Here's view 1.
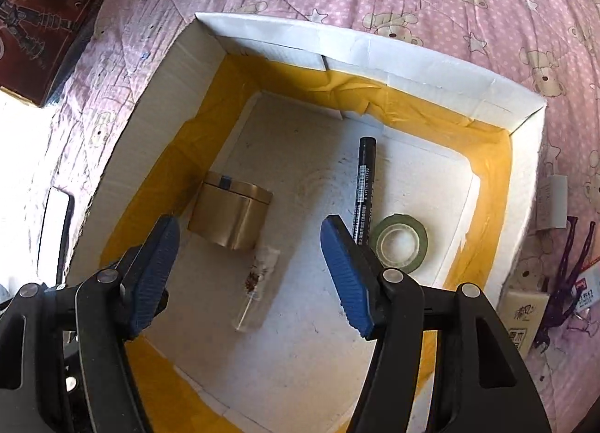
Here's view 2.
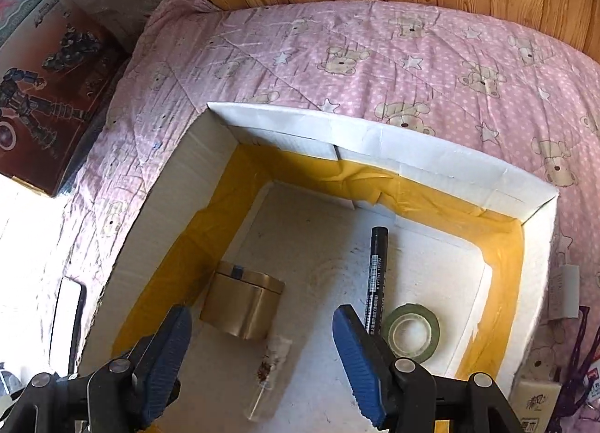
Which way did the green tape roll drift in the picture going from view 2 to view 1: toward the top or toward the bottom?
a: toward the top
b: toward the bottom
a
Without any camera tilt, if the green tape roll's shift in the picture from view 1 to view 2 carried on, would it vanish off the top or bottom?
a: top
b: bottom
b
